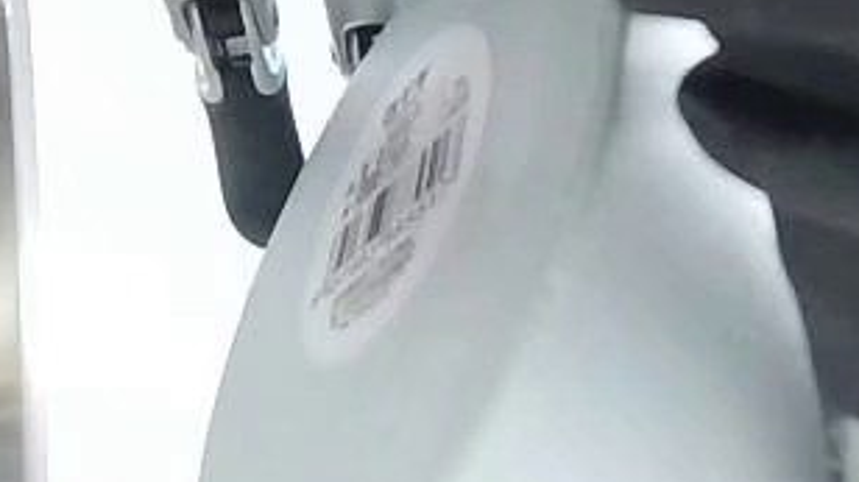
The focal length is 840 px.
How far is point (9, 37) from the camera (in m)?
0.342
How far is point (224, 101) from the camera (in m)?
0.148
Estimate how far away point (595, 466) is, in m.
0.074
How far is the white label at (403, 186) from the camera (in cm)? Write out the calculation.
Actual size ≈ 4.5 cm
Opposite edges: (325, 363), (473, 30)
Size in the image = √((473 − 325)² + (363 − 30)²) = 364 px
Depth = focal length × actual size / size in the image = 840 × 4.5 / 364 = 10.4 cm
